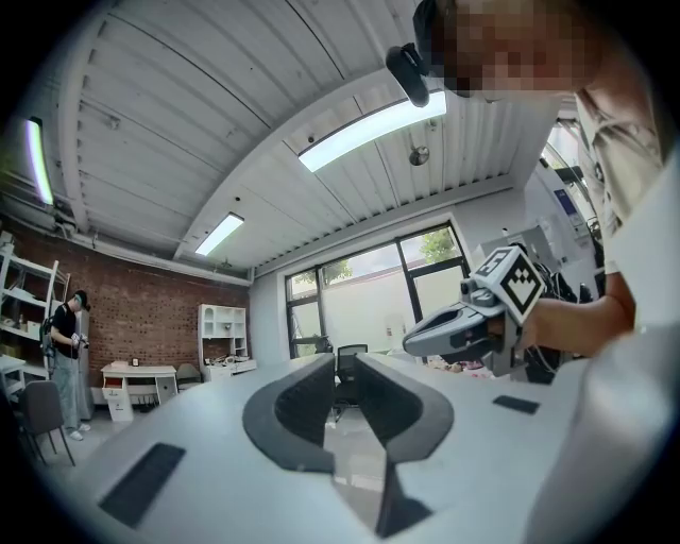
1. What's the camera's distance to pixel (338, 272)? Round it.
Approx. 10 ft.
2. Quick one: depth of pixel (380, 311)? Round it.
Approx. 9 ft.
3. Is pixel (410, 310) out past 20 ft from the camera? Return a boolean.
False
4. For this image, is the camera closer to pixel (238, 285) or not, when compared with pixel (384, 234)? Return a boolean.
False
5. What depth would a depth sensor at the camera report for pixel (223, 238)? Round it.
Approx. 6 ft.
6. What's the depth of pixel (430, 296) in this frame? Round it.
Approx. 8 ft.
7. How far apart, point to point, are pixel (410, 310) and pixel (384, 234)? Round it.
Approx. 4 ft.
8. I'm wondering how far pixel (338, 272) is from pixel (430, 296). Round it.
Approx. 6 ft.
